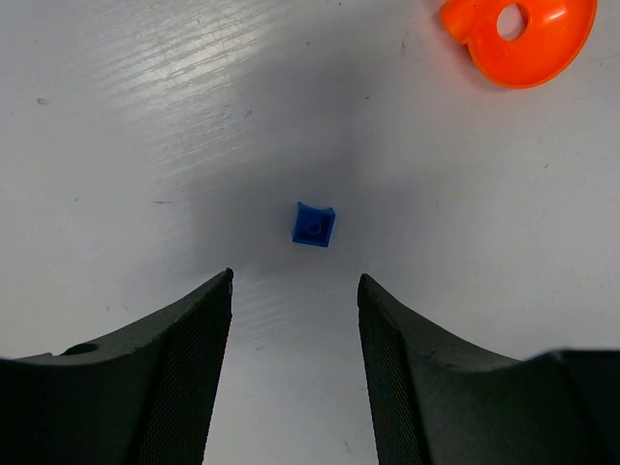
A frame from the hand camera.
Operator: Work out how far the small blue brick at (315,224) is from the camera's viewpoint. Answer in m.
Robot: 0.167 meters
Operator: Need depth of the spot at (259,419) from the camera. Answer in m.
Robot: 0.211 meters
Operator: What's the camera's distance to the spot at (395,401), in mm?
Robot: 85 millimeters
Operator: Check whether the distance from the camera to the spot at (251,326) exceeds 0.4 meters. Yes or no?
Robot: no
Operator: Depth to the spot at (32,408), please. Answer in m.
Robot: 0.049 meters
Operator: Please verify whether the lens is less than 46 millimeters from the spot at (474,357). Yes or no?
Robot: no
